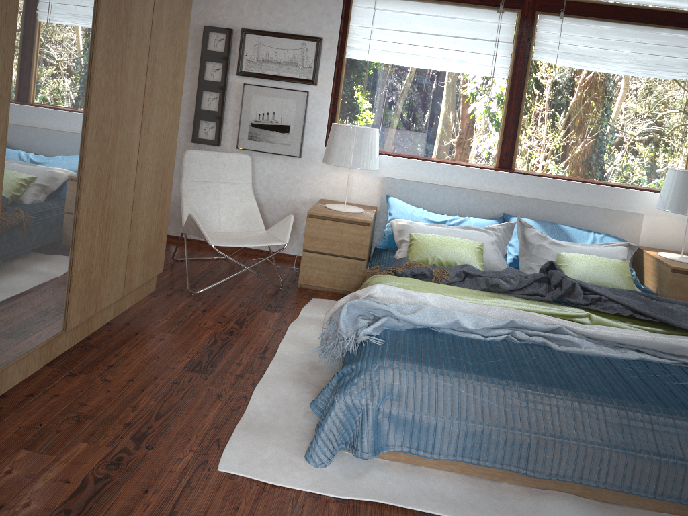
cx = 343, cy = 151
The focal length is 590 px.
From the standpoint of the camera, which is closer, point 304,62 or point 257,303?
point 257,303

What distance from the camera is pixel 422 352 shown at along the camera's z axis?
2.32m

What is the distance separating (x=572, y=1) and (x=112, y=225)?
351 centimetres

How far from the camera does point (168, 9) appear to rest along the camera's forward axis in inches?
108

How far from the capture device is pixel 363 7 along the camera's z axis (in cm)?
444

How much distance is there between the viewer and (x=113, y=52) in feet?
7.58

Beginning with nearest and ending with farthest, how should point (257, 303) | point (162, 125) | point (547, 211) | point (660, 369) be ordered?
1. point (660, 369)
2. point (162, 125)
3. point (257, 303)
4. point (547, 211)

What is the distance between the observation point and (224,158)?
4.10m

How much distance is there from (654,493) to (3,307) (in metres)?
2.22

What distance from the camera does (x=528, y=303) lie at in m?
2.94

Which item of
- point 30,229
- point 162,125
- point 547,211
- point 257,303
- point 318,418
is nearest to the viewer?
point 30,229

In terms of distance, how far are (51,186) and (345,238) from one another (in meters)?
2.10

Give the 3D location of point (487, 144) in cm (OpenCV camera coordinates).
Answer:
(109, -6, 444)

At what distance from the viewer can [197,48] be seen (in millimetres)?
4502

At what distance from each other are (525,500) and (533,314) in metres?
0.88

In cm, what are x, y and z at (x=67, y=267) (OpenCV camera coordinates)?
(-105, 44, 222)

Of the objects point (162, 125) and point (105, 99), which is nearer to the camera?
point (105, 99)

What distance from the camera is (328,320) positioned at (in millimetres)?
2645

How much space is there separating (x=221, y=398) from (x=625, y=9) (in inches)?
148

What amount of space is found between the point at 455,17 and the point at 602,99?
4.08 ft

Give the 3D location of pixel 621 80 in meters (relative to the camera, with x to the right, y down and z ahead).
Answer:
(2.04, -0.52, 4.31)

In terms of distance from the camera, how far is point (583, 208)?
4.22 m

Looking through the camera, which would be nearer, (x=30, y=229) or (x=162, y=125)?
(x=30, y=229)
